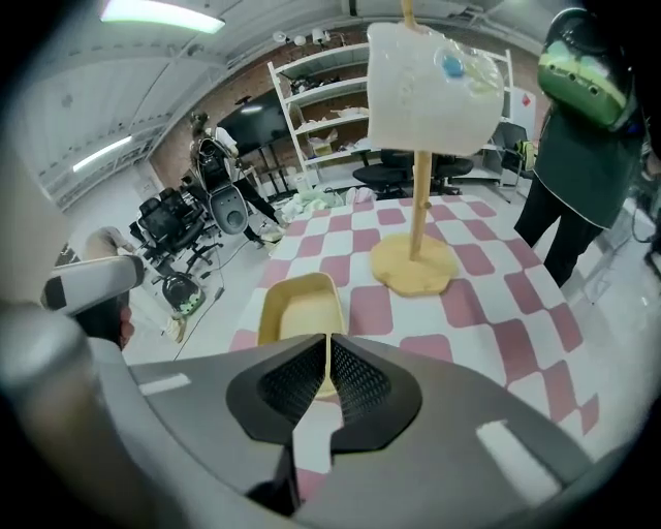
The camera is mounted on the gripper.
- nearest to cam (the container at pixel (296, 306)|the surface at (353, 324)): The surface at (353, 324)
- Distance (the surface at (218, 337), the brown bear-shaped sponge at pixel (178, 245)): Not in view
